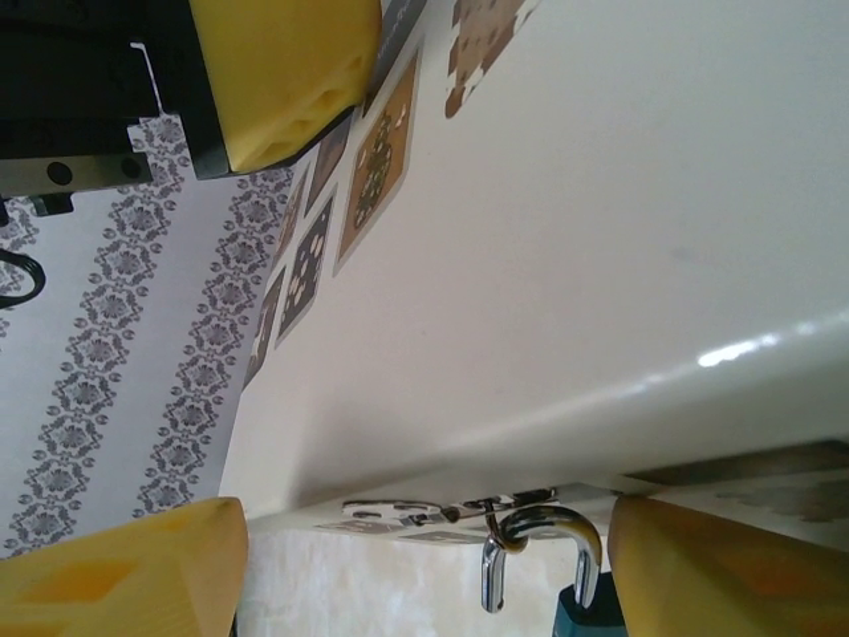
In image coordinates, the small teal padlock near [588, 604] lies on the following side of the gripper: right.
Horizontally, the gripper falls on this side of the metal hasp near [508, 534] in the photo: left
